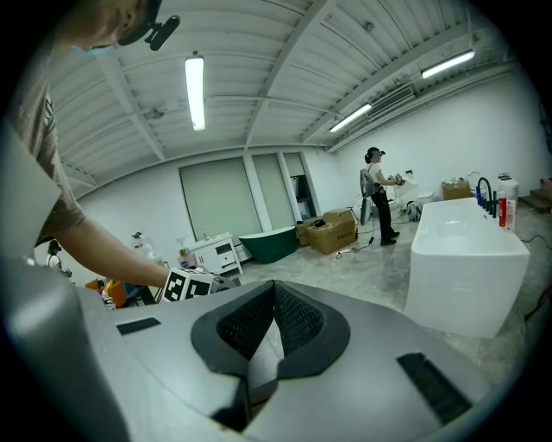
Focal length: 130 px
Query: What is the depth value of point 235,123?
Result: around 2.25 meters
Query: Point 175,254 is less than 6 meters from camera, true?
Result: yes
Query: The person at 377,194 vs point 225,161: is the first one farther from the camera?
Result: no
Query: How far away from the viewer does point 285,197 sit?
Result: around 3.57 meters
